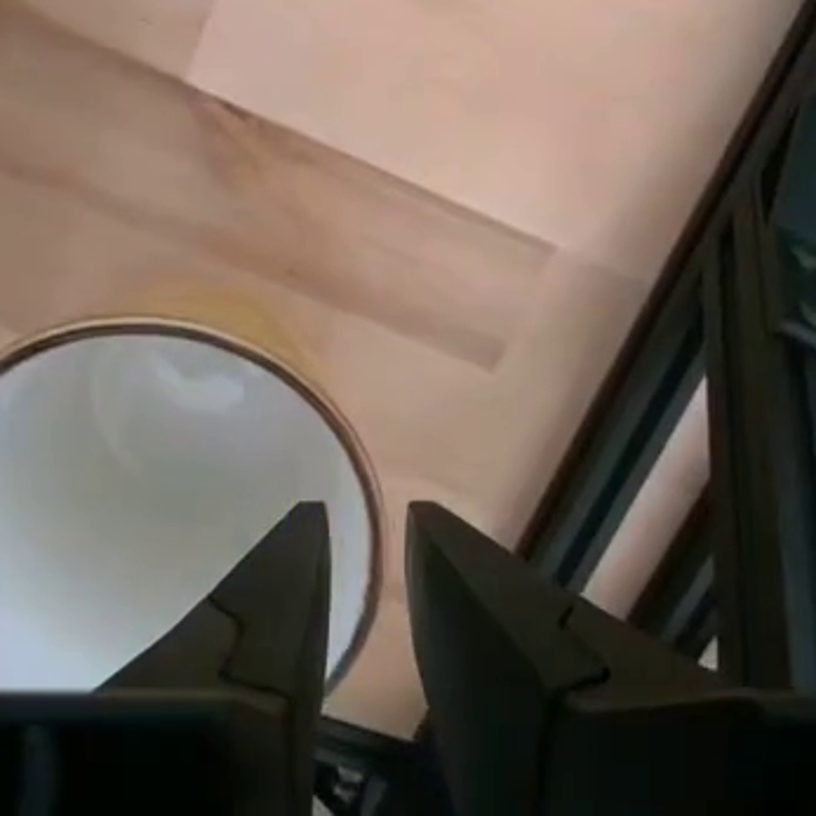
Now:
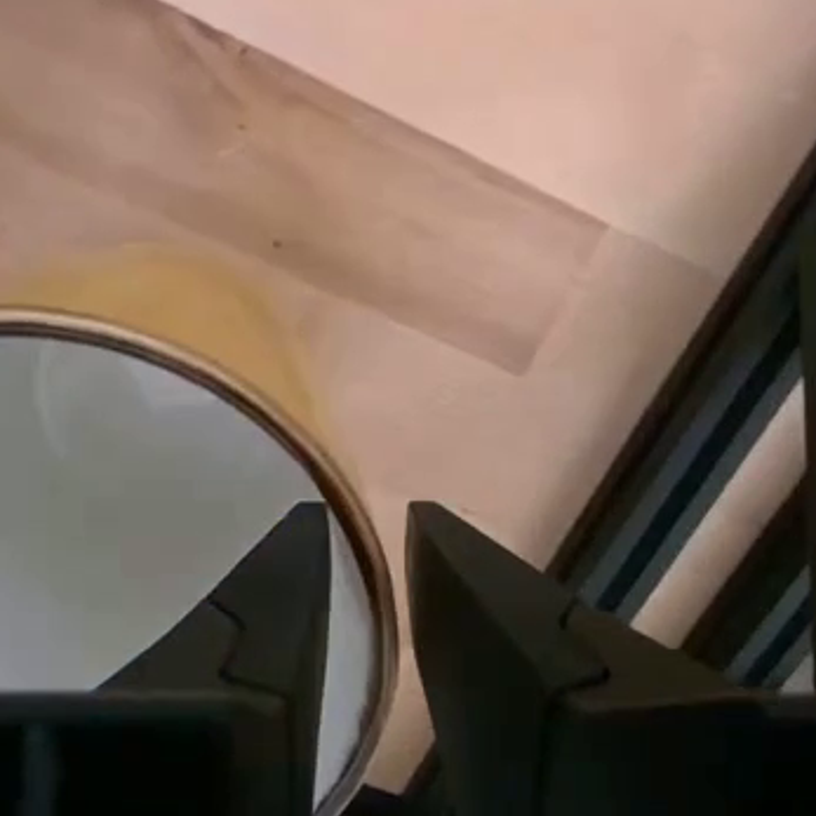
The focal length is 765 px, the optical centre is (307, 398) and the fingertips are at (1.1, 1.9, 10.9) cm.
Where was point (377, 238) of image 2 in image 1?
[371, 265]
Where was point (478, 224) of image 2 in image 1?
[451, 251]
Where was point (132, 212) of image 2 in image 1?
[176, 250]
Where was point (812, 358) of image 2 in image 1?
[709, 344]
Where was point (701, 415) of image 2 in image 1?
[634, 399]
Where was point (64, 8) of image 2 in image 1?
[120, 95]
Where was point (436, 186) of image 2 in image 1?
[416, 222]
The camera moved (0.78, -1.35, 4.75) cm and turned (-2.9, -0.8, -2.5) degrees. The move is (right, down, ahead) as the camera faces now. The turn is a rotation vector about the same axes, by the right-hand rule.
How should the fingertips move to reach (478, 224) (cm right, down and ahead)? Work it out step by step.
Same point in image 1: (451, 251)
Lens distortion: small
Corrected for the turn = (451, 251) rotated by (2.9, 0.8, 2.5) degrees = (471, 217)
Parallax in x = 471 − 478 = -7 px, too small to triangulate
Depth by eye ≈ 20.0 cm
Right of the camera = (x − centre x) × depth / focal length = (478 − 307) × 20.0 / 765 = 4.5 cm
Down from the camera = (y − centre y) × depth / focal length = (224 − 398) × 20.0 / 765 = -4.5 cm
From the fingertips = (right, down, depth) − fingertips = (4.5, -4.5, 20.0) − (1.1, 1.9, 10.9) = (3.4, -6.4, 9.1) cm
Would the fingertips close on that exact spot? no
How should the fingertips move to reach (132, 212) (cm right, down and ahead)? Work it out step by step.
Same point in image 1: (176, 250)
Lens distortion: small
Corrected for the turn = (176, 250) rotated by (2.9, 0.8, 2.5) degrees = (193, 204)
Parallax in x = 193 − 132 = 61 px
Pixels from centre = 193 − 307 = -114 px
Depth = (focal length × move right − pixels from centre × move ahead) / parallax = (765 × 0.78 − (-114) × 4.75) / 61 = (596.7 − (-541.5)) / 61 = 1138.2 / 61 = 18.7 cm
Right of the camera = (x − centre x) × depth / focal length = (132 − 307) × 18.7 / 765 = -4.3 cm
Down from the camera = (y − centre y) × depth / focal length = (212 − 398) × 18.7 / 765 = -4.5 cm
From the fingertips = (right, down, depth) − fingertips = (-4.3, -4.5, 18.7) − (1.1, 1.9, 10.9) = (-5.4, -6.4, 7.8) cm
Would the fingertips close on that exact spot? no
